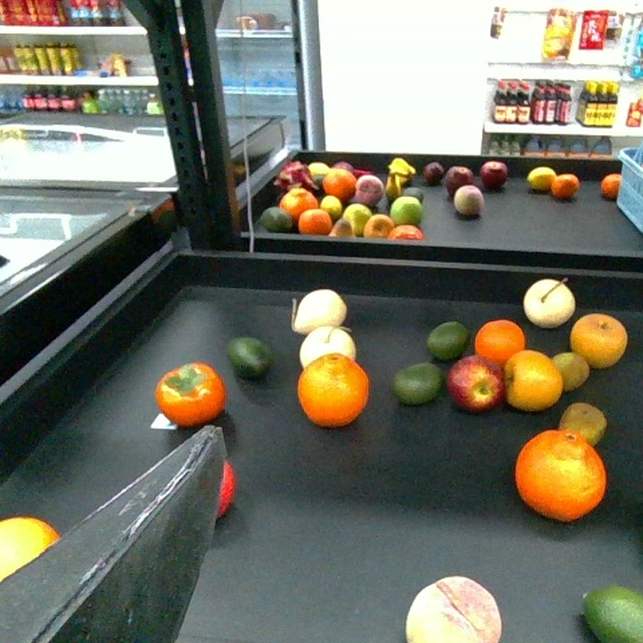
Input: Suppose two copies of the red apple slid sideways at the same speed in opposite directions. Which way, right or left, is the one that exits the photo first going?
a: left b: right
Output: b
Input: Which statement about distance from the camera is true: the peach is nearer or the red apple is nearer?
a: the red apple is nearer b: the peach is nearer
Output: b
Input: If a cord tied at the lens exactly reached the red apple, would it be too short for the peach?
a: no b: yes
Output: a
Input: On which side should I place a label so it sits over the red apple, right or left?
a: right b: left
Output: a
